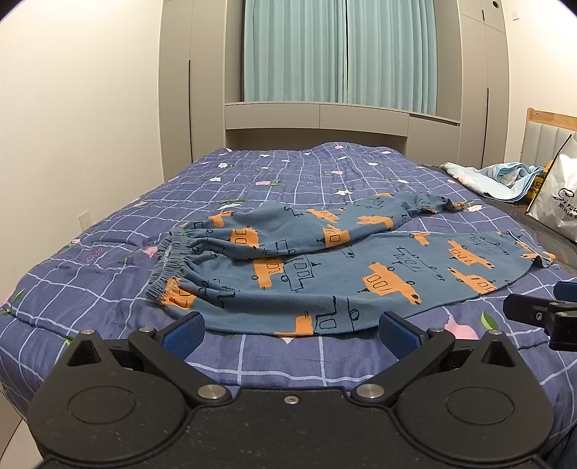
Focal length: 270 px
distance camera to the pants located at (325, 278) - 0.34 metres
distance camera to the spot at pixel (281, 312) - 0.28 metres
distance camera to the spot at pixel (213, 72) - 1.63 metres
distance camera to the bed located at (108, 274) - 0.32 metres
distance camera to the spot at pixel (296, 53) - 1.93 metres
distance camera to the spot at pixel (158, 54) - 1.53 metres
